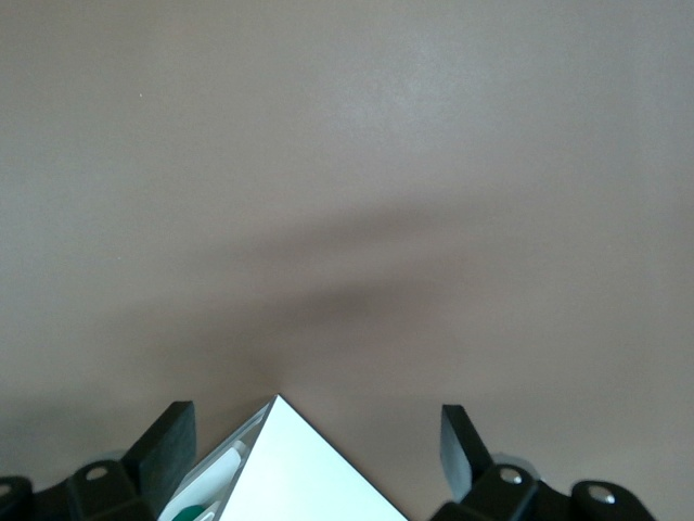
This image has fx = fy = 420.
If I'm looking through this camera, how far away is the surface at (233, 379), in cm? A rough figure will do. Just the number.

46

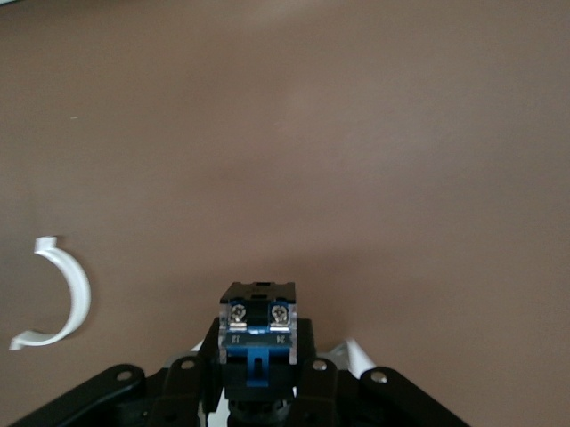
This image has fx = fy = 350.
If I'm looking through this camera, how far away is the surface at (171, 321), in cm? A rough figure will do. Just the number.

55

